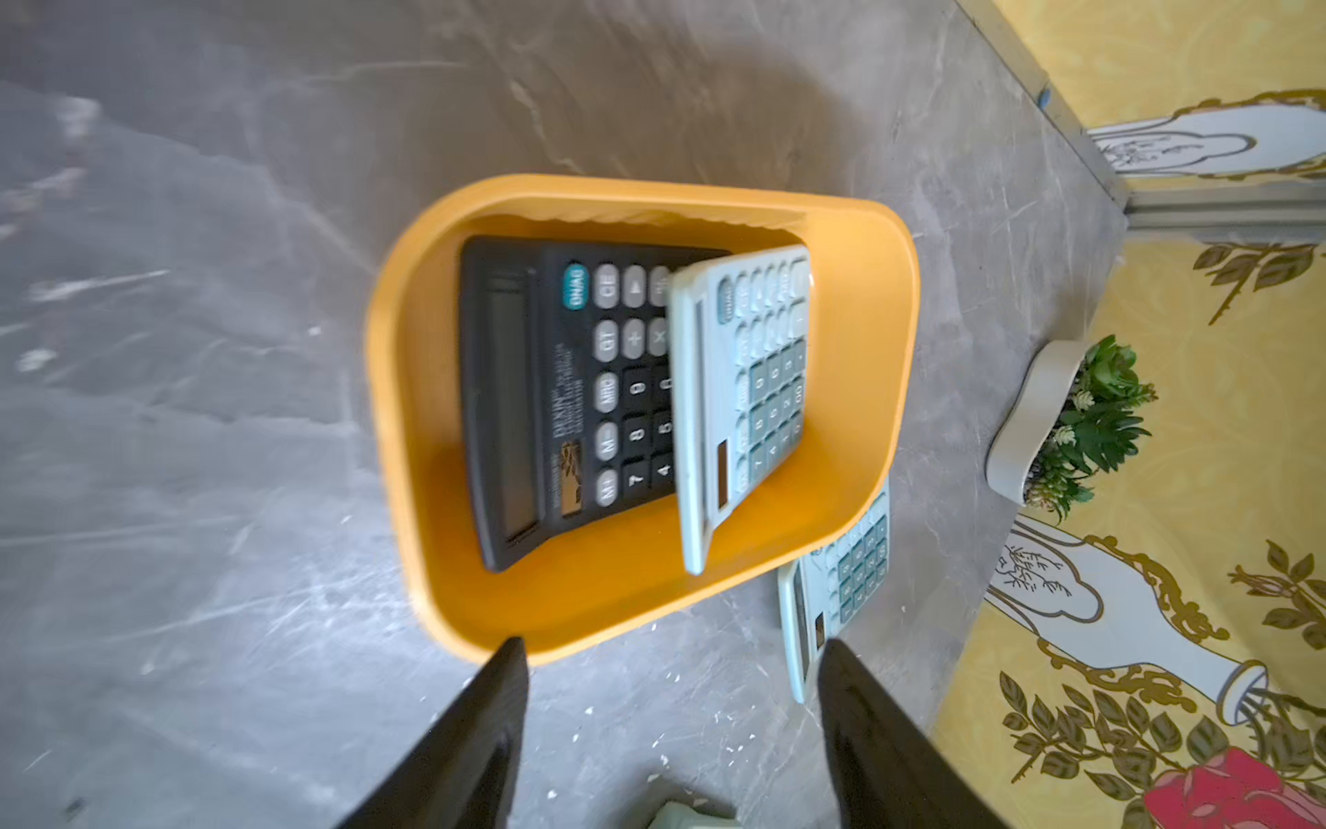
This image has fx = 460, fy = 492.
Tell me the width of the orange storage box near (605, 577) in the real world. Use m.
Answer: 0.16 m
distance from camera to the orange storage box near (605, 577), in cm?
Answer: 21 cm
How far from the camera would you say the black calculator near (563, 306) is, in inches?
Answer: 7 in
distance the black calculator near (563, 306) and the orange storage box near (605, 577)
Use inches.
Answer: 4 in
